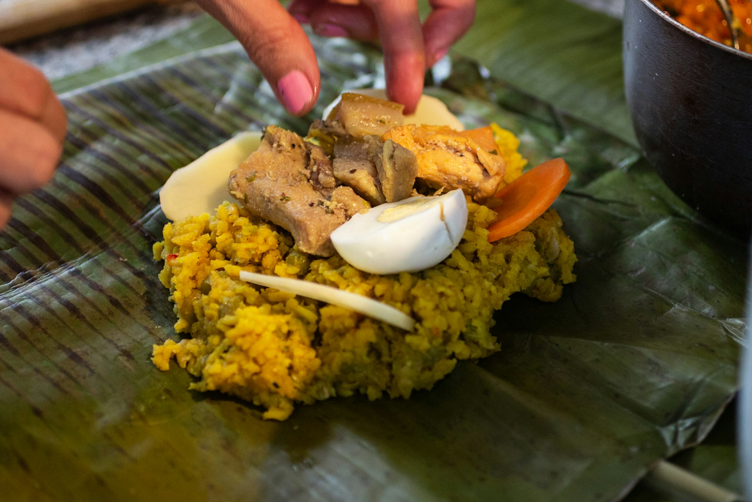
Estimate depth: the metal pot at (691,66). About 47.2 cm
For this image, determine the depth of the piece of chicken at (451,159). About 51.8 cm
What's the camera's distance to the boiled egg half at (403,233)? About 47.2 cm
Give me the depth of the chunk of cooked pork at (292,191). About 50.7 cm
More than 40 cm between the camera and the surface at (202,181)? Yes
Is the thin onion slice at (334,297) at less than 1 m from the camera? Yes
